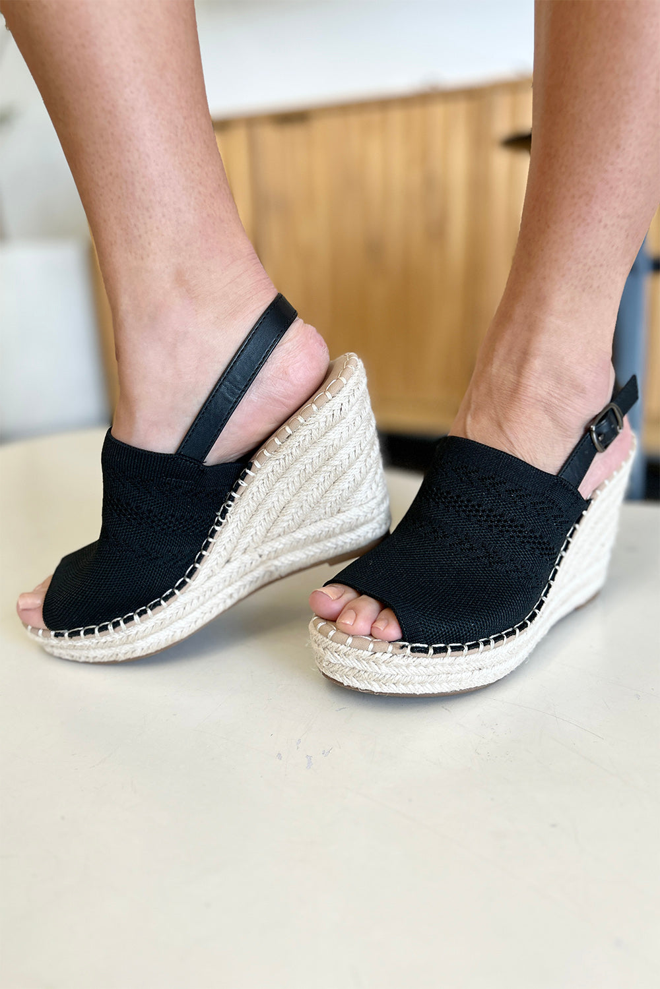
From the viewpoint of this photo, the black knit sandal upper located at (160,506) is 495mm away.
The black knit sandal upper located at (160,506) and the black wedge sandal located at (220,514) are 32mm apart.
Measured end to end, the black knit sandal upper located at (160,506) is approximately 202mm.
